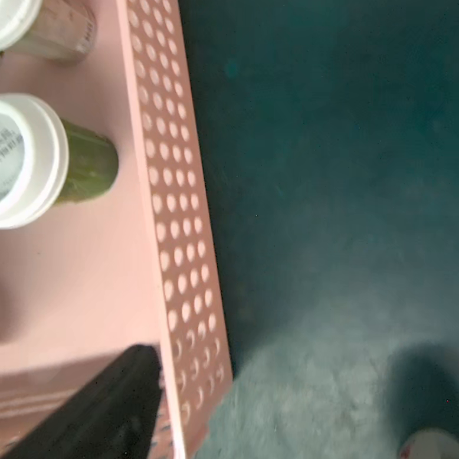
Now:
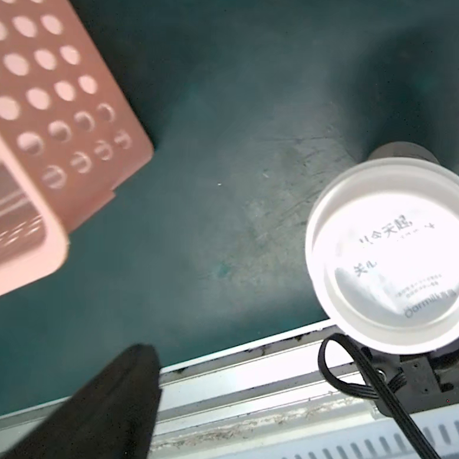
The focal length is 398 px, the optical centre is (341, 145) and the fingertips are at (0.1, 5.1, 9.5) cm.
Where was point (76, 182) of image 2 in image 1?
[195, 412]
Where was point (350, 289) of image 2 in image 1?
out of view
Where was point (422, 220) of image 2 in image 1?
out of view
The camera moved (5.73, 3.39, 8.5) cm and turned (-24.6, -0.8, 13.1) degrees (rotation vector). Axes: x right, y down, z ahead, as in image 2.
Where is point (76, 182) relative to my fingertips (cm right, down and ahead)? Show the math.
In image 1: (195, 412)
Lens distortion: small
Without the rotation = (195, 412) rotated by (24.6, 0.8, -13.1) degrees = (261, 230)
Shift in x = 261 - 76 = 185 px
Pixels from centre = 261 - 341 = -80 px
Depth = (focal length * move right - pixels from centre * move ahead) / shift = (398 * 5.73 - (-80) * 8.5) / 185 = (2280.54 - (-680)) / 185 = 2960.54 / 185 = 16.0 cm
Right of the camera = (x - centre x) * depth / focal length = (76 - 341) * 16.0 / 398 = -10.7 cm
Down from the camera = (y - centre y) * depth / focal length = (182 - 145) * 16.0 / 398 = 1.5 cm
From the fingertips = (right, down, depth) - fingertips = (-10.7, 1.5, 16.0) - (0.1, 5.1, 9.5) = (-10.8, -3.6, 6.5) cm
If I closed now, would that point be between the fingertips? no
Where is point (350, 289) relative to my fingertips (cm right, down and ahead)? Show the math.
In image 1: out of view, so can't triangulate
Depth ~ 14.7 cm
Right of the camera ~ 0.3 cm
Down from the camera ~ 5.0 cm
From the fingertips = (right, down, depth) - fingertips = (0.3, 5.0, 14.7) - (0.1, 5.1, 9.5) = (0.2, -0.1, 5.2) cm
If I closed now, would that point be between the fingertips? no
